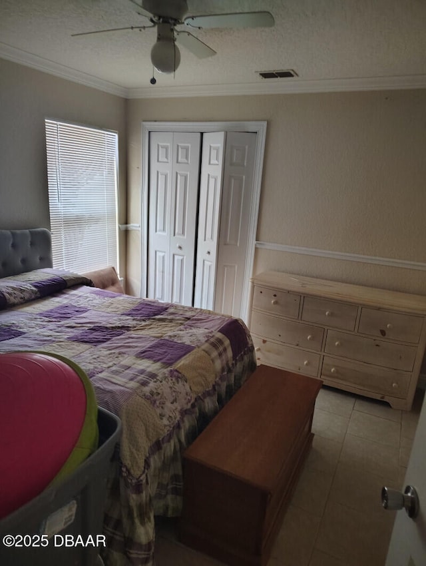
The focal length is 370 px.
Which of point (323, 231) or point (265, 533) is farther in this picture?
point (323, 231)

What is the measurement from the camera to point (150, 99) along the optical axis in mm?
4035

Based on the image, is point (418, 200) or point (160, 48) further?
point (418, 200)

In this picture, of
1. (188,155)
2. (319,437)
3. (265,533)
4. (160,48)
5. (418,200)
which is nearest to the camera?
(265,533)

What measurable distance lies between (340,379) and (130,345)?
6.19ft

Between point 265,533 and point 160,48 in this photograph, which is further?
point 160,48

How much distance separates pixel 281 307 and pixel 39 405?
8.18ft

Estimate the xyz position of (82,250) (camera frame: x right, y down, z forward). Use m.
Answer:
(-1.39, -0.35, 3.96)

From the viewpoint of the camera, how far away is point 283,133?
3471 mm

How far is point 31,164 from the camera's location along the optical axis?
10.6 ft

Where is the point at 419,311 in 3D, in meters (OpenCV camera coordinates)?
(1.51, 0.21, 2.72)

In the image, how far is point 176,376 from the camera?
72.4 inches

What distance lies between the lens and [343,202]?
331 centimetres

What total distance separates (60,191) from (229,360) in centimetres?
245

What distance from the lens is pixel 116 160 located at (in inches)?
165

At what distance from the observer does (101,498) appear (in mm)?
1067

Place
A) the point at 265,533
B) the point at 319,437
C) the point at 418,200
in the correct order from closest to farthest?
the point at 265,533
the point at 319,437
the point at 418,200

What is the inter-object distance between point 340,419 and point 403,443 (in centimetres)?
43

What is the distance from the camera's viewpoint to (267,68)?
9.76ft

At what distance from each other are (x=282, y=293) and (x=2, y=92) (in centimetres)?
276

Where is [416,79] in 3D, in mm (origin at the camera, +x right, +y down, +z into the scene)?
(1571, -1571, 2871)

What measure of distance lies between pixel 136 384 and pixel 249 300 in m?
1.86

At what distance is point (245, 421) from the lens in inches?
75.4
